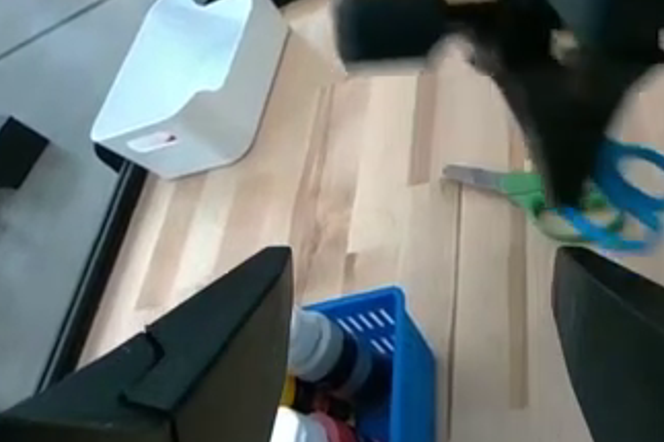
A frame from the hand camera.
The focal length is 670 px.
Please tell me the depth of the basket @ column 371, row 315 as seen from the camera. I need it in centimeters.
36.1 centimeters.
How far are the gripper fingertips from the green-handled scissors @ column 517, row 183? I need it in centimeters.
30.8 centimeters.
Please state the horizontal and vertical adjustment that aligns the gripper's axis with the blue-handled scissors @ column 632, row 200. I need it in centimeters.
10.9 centimeters to the right, then 6.5 centimeters down.
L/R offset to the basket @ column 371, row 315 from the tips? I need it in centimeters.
0.8 centimeters to the left.
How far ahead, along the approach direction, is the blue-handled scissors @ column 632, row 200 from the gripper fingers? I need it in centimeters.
17.8 centimeters.
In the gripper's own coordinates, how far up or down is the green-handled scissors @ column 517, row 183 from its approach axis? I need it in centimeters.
9.9 centimeters down.
